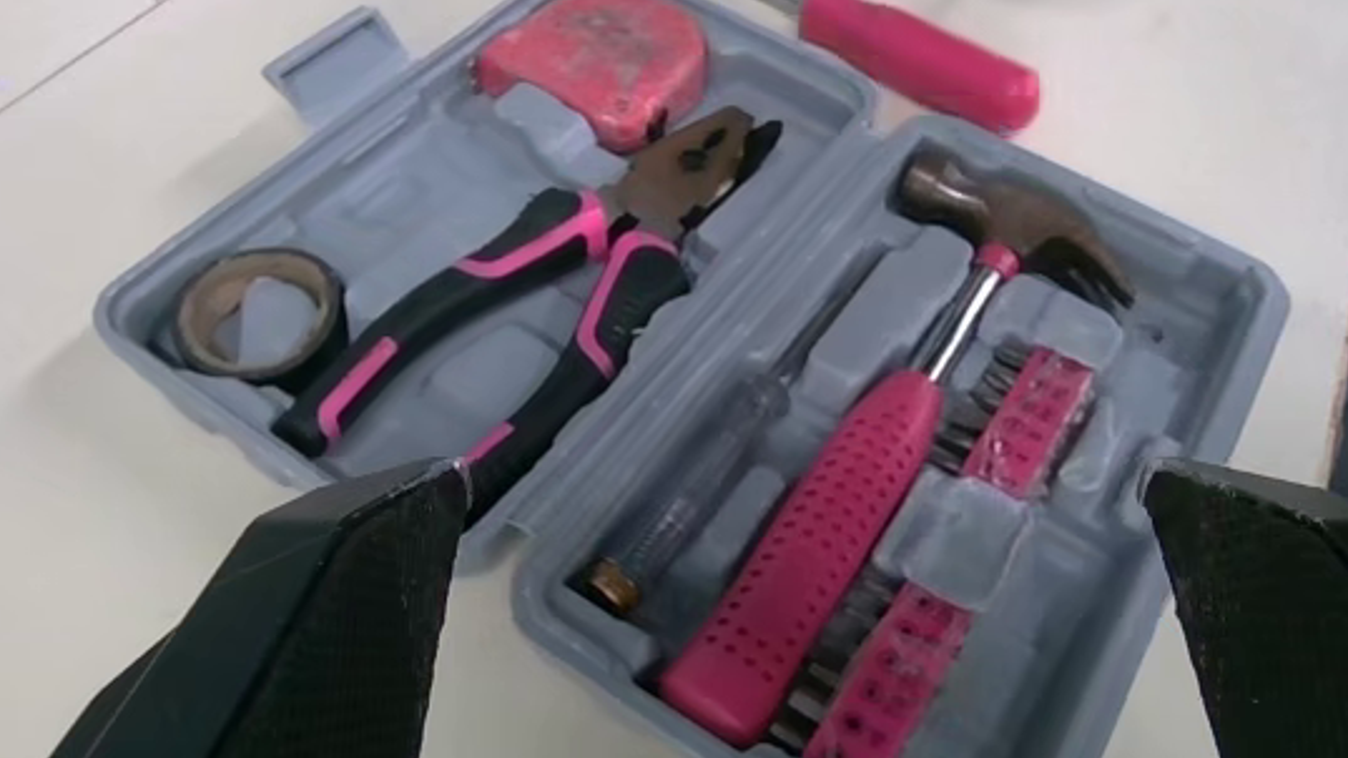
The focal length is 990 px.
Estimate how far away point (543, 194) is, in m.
0.265
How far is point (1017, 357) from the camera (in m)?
0.252
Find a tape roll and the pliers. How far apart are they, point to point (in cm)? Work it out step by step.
Tape roll: pixel (219, 289), depth ≈ 24.9 cm
Pliers: pixel (626, 227), depth ≈ 26.3 cm
Difference in the image plane ≈ 10.4 cm
Depth difference = 26.3 − 24.9 = 1.4 cm
Straight-line distance = √(difference in the image plane² + depth difference²) = √(10.4² + 1.4²) = 10.5 cm
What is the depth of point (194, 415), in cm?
22.9
